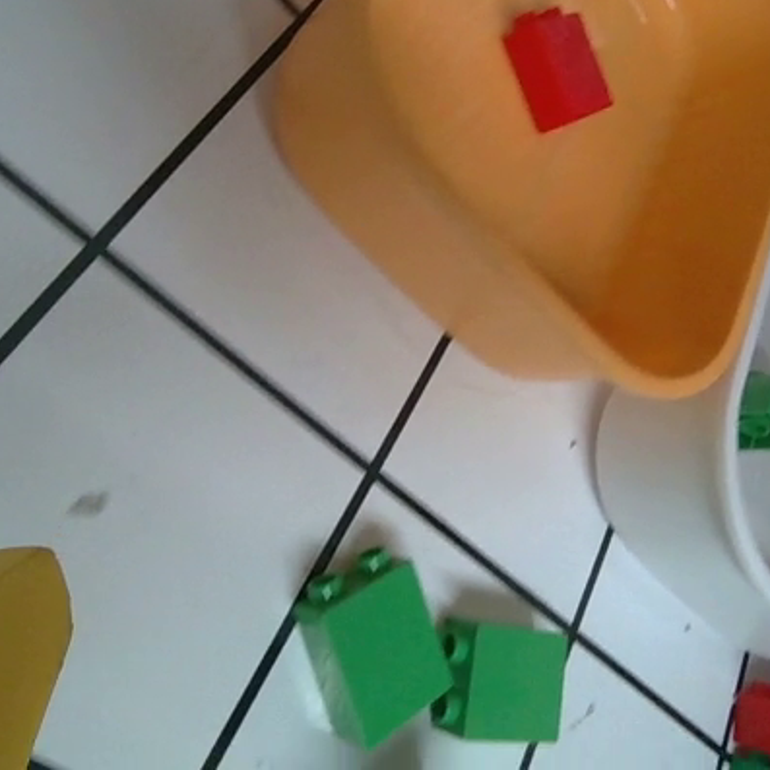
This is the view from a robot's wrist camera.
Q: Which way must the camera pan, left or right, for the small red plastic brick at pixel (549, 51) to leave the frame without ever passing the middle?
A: left
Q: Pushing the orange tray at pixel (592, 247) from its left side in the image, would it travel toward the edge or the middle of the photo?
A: the edge
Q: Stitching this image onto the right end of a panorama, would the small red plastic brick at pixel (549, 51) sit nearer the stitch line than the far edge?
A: no
